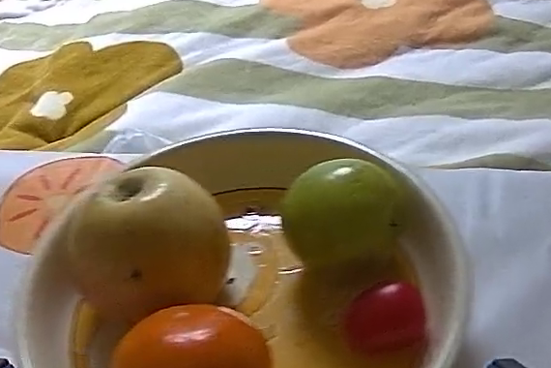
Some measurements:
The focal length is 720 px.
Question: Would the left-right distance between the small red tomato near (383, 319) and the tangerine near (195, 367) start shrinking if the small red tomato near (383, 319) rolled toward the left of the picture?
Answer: yes

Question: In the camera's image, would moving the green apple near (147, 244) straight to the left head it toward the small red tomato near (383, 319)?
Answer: no

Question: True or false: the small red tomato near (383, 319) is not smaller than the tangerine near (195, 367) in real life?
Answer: false

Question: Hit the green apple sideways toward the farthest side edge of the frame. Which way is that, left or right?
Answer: right

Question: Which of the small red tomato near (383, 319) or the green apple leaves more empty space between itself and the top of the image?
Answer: the small red tomato

